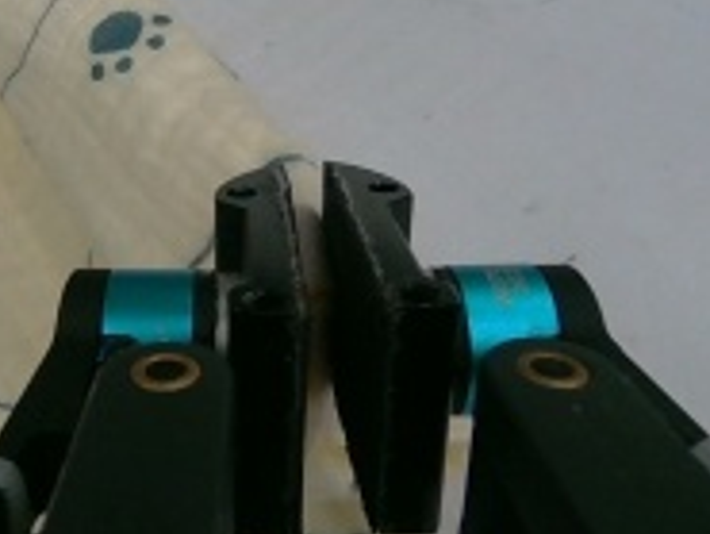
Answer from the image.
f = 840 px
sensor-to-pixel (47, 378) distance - 2.9 in
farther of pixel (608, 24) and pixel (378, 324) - pixel (608, 24)
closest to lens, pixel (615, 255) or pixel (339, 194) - pixel (339, 194)
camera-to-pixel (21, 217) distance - 7.5 in
